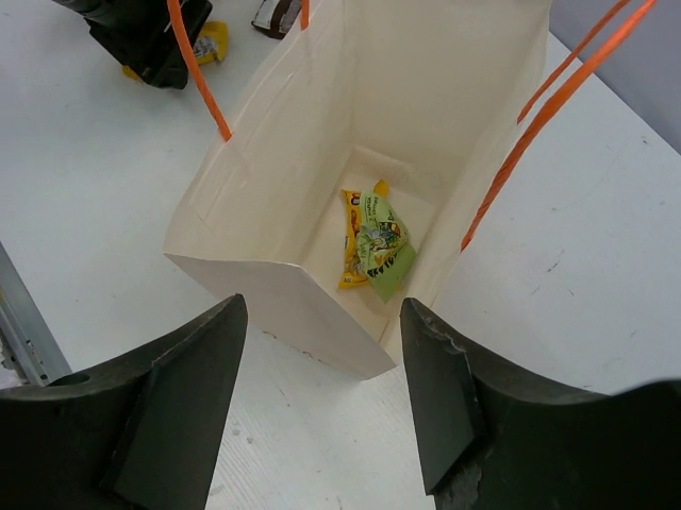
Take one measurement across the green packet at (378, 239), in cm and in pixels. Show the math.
Physical size ≈ 9.3 cm
Edges: (361, 201), (400, 285)
Apparent size = √((400 - 361)² + (285 - 201)²) = 93 px
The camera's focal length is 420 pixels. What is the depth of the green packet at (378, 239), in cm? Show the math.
Depth = focal length × physical size / apparent size = 420 × 9.3 / 93 = 42.0 cm
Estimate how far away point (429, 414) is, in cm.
10.5
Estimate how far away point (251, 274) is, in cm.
18.7
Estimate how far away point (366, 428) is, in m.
0.40
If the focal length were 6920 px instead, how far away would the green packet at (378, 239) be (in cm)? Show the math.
Depth = focal length × physical size / apparent size = 6920 × 9.3 / 93 = 692.0 cm
